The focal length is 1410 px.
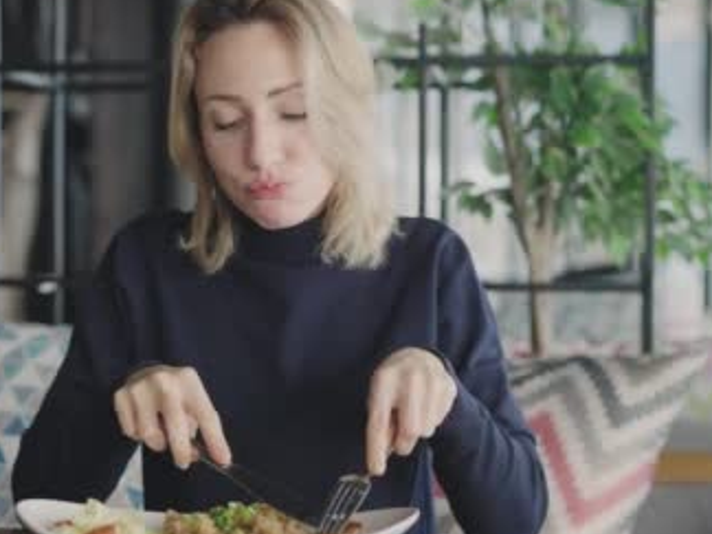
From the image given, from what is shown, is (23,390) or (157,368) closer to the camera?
(157,368)

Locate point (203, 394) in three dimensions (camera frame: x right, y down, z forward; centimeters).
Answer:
(-14, 11, 124)

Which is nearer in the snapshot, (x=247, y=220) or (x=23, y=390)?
(x=247, y=220)

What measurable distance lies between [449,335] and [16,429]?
2.98 feet

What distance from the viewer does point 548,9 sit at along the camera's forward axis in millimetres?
2693

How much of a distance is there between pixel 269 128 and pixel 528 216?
1207 mm

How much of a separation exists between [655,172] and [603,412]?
1.83 feet

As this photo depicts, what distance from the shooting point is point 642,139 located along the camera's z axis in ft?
8.26

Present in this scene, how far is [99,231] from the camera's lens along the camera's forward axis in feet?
16.2

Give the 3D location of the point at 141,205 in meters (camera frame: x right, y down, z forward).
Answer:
(-0.78, -0.22, 5.08)

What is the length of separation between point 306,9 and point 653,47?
111cm

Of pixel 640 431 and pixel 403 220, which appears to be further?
pixel 640 431

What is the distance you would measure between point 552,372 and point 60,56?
1097mm

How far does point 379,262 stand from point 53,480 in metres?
0.46

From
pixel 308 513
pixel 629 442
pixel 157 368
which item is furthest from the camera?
pixel 629 442

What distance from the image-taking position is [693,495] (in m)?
2.43

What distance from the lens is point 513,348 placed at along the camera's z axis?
2.67 m

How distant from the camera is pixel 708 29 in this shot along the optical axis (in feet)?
14.3

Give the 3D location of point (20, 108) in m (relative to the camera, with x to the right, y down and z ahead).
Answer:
(-1.90, -0.90, 7.89)

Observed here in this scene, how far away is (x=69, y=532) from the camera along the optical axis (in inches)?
47.7

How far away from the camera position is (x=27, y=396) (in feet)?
7.63

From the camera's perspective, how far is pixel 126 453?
5.22 feet

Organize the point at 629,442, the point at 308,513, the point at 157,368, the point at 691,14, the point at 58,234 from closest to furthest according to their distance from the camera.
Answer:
1. the point at 157,368
2. the point at 308,513
3. the point at 629,442
4. the point at 58,234
5. the point at 691,14
